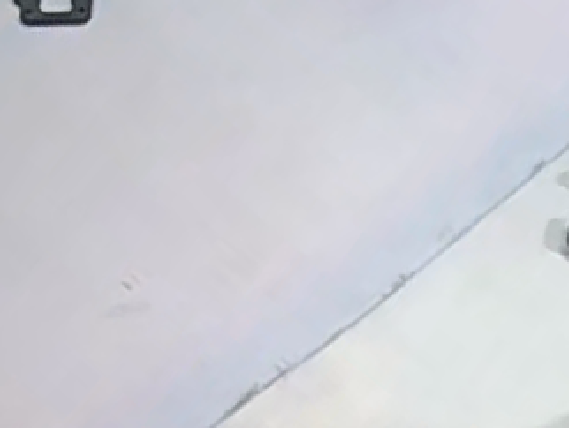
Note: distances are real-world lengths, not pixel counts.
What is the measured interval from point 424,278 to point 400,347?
35 mm

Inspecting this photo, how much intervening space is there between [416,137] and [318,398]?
5.39 inches

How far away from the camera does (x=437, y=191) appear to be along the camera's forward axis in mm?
457

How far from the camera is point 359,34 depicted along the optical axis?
1.709 feet

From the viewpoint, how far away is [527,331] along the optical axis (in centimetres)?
41.3

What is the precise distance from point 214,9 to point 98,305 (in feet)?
0.58

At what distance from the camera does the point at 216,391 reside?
1.317 feet

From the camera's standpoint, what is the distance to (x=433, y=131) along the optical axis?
0.48 metres

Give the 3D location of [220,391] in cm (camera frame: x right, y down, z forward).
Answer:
(-2.4, 6.6, 40.2)

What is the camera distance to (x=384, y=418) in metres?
0.39

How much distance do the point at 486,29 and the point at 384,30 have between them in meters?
0.05

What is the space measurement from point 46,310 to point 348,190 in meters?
0.13

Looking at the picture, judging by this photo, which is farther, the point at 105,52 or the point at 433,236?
the point at 105,52

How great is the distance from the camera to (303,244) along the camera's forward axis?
44.4 cm

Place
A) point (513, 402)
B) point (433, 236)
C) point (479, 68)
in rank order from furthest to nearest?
1. point (479, 68)
2. point (433, 236)
3. point (513, 402)

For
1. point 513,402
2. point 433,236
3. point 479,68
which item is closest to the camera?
point 513,402

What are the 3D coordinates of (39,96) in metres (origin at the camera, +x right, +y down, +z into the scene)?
(-0.114, -0.055, 0.507)

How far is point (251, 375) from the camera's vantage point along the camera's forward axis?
405mm

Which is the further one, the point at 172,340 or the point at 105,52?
the point at 105,52

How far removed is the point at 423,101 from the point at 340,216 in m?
0.08

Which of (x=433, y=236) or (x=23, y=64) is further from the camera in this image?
(x=23, y=64)

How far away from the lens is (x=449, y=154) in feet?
1.54

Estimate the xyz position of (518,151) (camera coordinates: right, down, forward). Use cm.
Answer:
(10.4, -2.8, 47.0)
